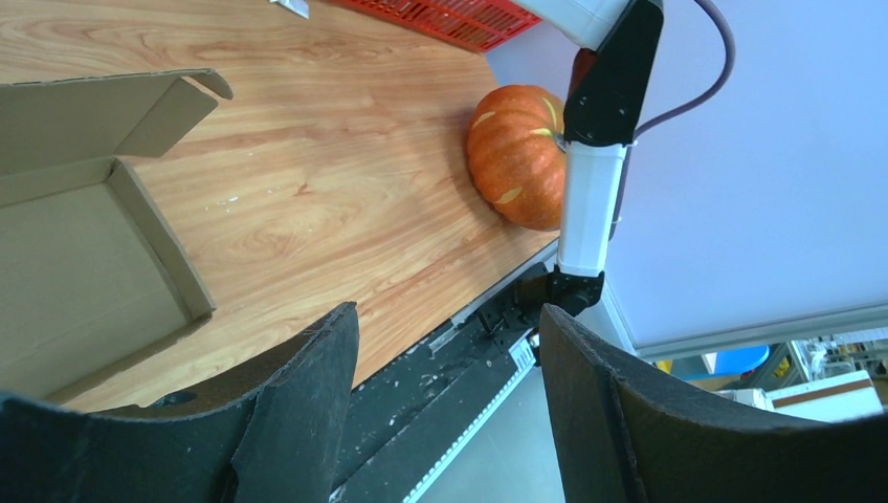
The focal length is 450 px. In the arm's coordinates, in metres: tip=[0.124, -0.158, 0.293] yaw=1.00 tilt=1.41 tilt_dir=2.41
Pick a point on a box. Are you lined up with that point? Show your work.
Box: at (103, 292)
Where the gripper would land if lowered straight down: (186, 400)
Offset right in the image ~ -0.072 m
Offset up in the image ~ 0.068 m
Image right, in the arm's axes = (cos(yaw), sin(yaw)) = (cos(1.00), sin(1.00)) = (0.540, 0.841)
Image up, in the arm's axes = (-sin(yaw), cos(yaw)) = (-0.841, 0.540)
Move = offset right * image right + offset up * image up = -0.072 * (0.540, 0.841) + 0.068 * (-0.841, 0.540) = (-0.096, -0.024) m
Target = tip + move = (0.124, -0.158) + (-0.096, -0.024) = (0.028, -0.182) m
Distance to move = sqrt((-0.096)**2 + (-0.024)**2) = 0.099 m
Lined up (within 0.02 m)? 0.099 >= 0.02, so no
